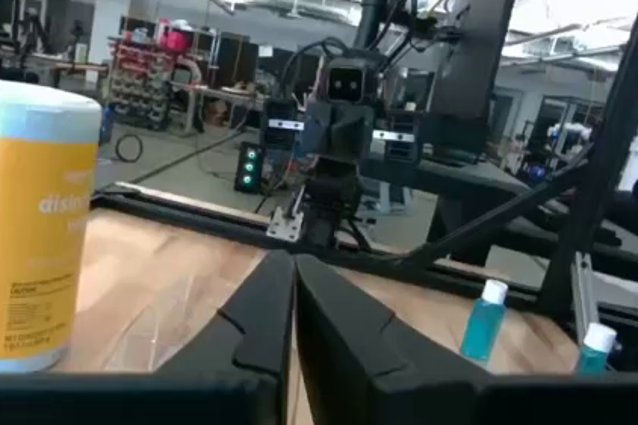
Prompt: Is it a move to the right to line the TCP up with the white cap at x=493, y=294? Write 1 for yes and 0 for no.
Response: 1

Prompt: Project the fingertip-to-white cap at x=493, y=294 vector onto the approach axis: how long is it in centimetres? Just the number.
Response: 29.4

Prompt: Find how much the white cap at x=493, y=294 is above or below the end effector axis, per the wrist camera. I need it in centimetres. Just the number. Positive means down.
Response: 19.0

